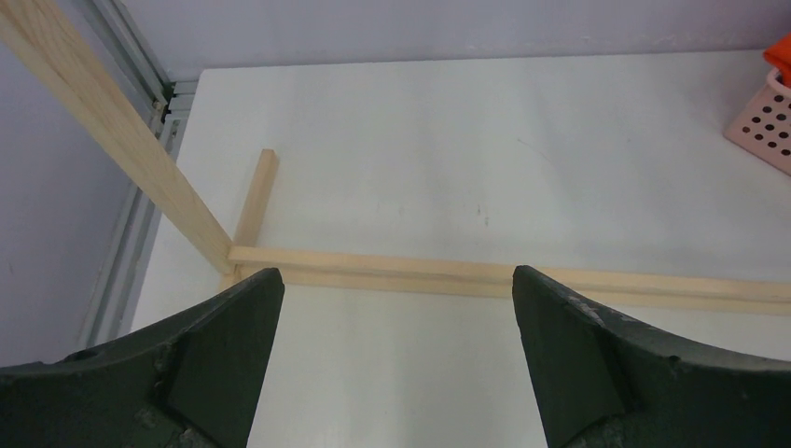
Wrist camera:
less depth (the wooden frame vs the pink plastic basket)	the wooden frame
